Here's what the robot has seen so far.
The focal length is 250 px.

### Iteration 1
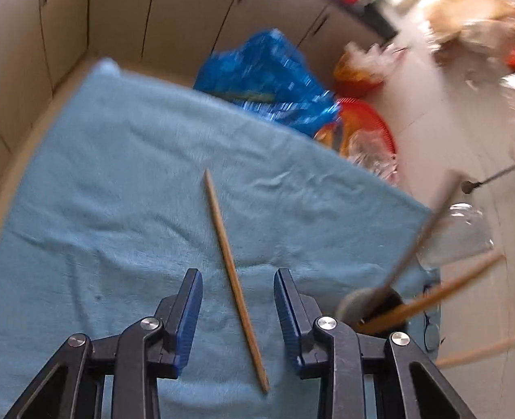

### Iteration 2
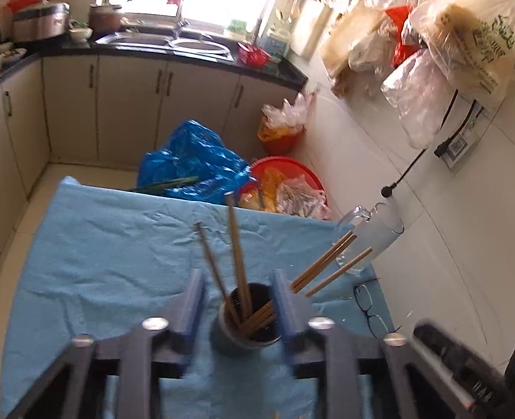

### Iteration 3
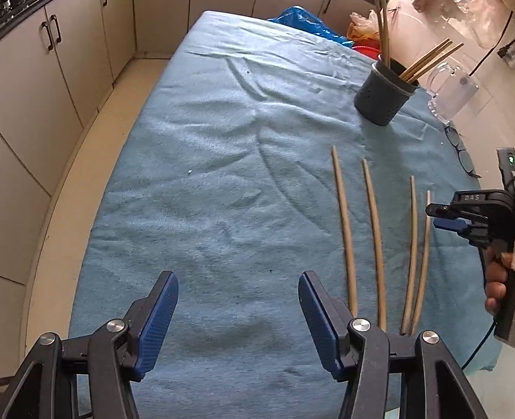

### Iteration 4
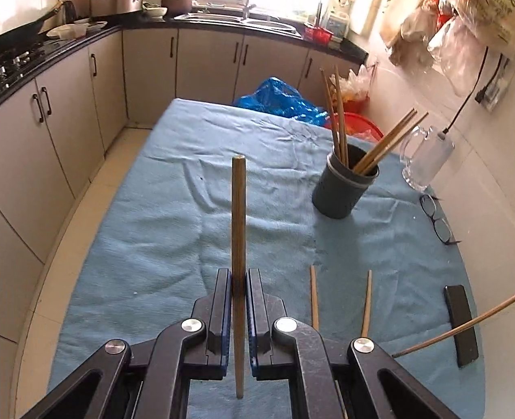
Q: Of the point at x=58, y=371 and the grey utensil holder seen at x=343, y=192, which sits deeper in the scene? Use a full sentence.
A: Given the point at x=58, y=371 and the grey utensil holder seen at x=343, y=192, the farther one from the lens is the grey utensil holder seen at x=343, y=192.
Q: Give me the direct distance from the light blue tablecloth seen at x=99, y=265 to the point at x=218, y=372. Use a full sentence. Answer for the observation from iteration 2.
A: The distance of the light blue tablecloth seen at x=99, y=265 from the point at x=218, y=372 is about 23.9 centimetres.
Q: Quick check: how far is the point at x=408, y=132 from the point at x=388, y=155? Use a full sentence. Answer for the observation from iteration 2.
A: The Euclidean distance from the point at x=408, y=132 to the point at x=388, y=155 measures 16.5 centimetres.
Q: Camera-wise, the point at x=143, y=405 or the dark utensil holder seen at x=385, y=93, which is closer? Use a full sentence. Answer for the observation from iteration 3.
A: Of the point at x=143, y=405 and the dark utensil holder seen at x=385, y=93, the shallower in depth is the point at x=143, y=405.
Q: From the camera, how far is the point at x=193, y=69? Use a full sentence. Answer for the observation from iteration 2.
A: The z-distance from the camera to the point at x=193, y=69 is 105.4 centimetres.
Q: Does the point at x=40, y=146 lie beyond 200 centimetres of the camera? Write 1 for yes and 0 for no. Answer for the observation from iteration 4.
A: 0
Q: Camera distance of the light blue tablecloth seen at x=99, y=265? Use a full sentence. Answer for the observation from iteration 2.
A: The light blue tablecloth seen at x=99, y=265 lies at roughly 32.2 centimetres from the camera.
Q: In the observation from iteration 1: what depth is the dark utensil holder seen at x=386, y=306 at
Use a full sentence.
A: The distance from the camera to the dark utensil holder seen at x=386, y=306 is 19.2 centimetres.
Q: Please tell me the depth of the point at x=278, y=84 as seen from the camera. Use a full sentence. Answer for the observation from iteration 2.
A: Seen from the camera, the point at x=278, y=84 lies at a depth of 119.6 centimetres.
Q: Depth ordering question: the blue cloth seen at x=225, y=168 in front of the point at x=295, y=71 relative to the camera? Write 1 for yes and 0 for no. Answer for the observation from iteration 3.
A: 1
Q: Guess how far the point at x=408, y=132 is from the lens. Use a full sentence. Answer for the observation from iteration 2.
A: Seen from the camera, the point at x=408, y=132 lies at a depth of 52.5 centimetres.
